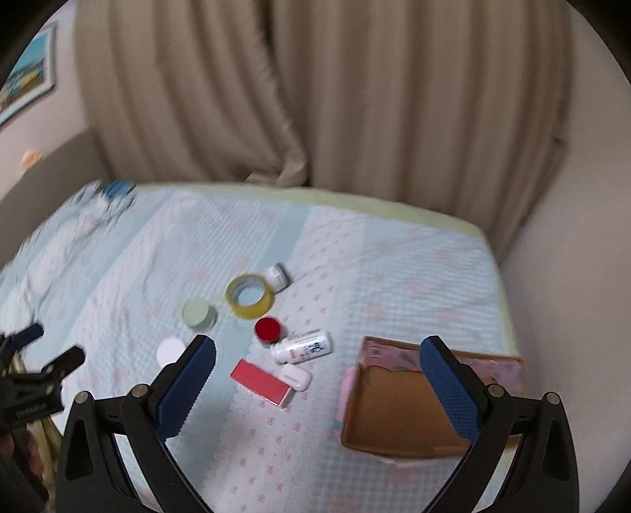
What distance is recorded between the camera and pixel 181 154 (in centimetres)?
70.4

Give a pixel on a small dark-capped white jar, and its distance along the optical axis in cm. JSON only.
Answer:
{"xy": [277, 274], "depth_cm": 52.4}

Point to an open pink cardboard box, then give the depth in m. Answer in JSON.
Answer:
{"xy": [399, 414], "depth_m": 0.354}

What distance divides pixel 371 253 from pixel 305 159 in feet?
1.34

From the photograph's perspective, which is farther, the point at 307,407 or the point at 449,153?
the point at 449,153

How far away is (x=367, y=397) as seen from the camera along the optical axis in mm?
378

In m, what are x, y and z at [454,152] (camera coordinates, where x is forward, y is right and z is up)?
(0.647, 0.465, 0.394)

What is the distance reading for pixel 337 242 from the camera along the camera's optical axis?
0.65 metres

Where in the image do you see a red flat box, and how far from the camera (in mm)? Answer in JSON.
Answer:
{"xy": [260, 382], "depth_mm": 364}

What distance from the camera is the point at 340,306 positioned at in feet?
1.70

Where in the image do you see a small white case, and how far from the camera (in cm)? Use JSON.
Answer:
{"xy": [294, 377], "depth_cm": 40.8}

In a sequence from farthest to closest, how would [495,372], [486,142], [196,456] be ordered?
[486,142] → [495,372] → [196,456]

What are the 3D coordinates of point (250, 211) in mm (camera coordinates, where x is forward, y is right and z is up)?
(741, -216, 186)

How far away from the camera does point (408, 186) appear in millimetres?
804

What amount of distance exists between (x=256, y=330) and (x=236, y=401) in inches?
5.64

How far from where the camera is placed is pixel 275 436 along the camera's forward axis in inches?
13.17

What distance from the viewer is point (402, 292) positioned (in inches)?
21.07

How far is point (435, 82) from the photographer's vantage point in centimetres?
48.7

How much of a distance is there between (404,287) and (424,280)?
6.1 centimetres

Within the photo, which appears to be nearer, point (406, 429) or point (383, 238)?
point (406, 429)

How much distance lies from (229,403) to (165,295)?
0.32 m
